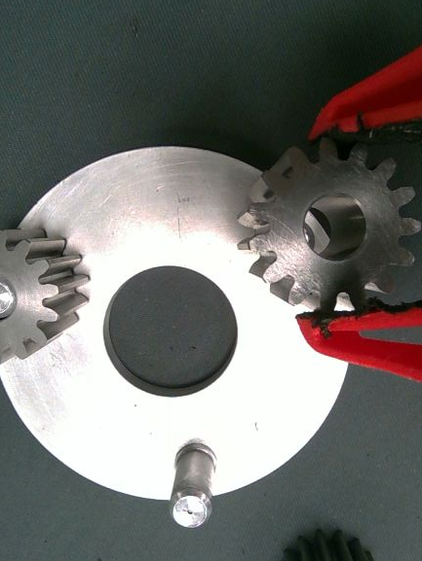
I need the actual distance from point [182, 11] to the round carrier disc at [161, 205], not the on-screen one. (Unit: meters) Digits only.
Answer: 0.072
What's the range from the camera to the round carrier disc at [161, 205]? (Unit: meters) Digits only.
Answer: 0.135
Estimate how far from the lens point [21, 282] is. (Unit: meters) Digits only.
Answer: 0.114
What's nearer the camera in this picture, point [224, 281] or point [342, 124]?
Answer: point [342, 124]
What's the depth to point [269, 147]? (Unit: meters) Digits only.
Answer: 0.139
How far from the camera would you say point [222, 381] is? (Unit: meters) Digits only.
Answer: 0.142
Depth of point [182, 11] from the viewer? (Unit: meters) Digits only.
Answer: 0.134
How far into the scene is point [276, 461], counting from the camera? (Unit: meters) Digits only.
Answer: 0.147
